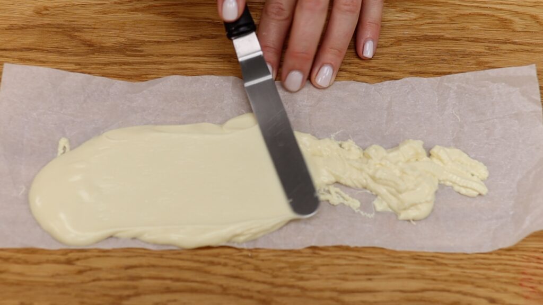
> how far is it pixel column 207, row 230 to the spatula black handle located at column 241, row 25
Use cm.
They're about 12.8 centimeters apart.
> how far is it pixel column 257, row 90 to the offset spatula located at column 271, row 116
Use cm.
They're about 2.0 centimeters apart.
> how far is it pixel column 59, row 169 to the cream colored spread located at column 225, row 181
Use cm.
They're about 9.9 centimeters apart.
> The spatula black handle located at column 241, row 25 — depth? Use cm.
44.7 centimeters, roughly.
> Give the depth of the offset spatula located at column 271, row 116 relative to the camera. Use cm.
The camera is 44.5 centimeters from the offset spatula located at column 271, row 116.
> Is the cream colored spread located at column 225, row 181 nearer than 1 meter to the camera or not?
Yes
